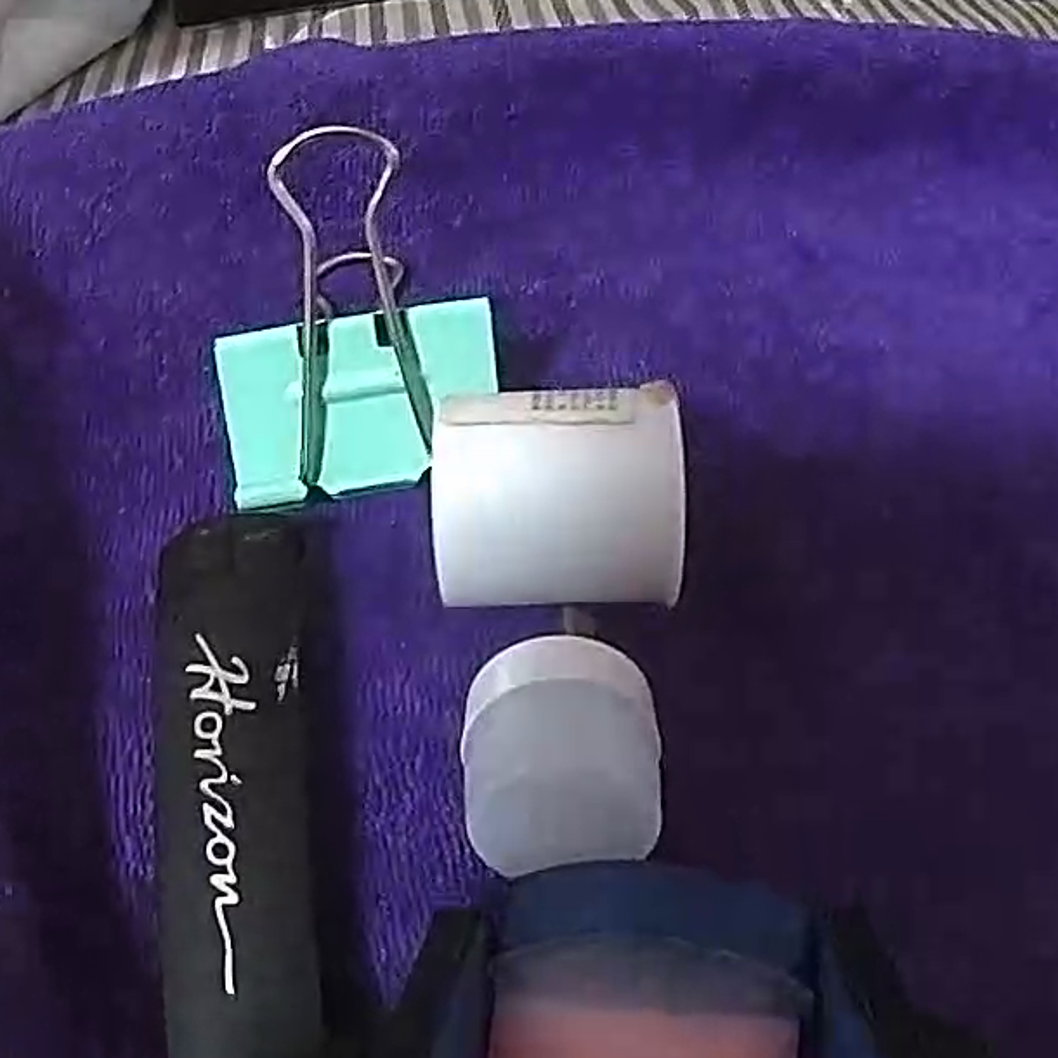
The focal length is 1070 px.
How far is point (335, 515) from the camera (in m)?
0.15
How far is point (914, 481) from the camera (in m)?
0.17
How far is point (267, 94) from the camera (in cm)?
15.5
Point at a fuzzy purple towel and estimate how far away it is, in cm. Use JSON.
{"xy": [999, 673], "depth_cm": 15.2}
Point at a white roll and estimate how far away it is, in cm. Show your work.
Position in the image: (557, 493)
Endpoints: (430, 495), (684, 493)
Apparent size = sqrt((684 - 430)**2 + (495 - 493)**2) = 254 px
Real size ~ 3.1 cm
Depth = focal length * real size / apparent size = 1070 * 3.1 / 254 = 13.1 cm
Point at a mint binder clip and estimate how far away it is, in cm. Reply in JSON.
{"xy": [325, 399], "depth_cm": 14.6}
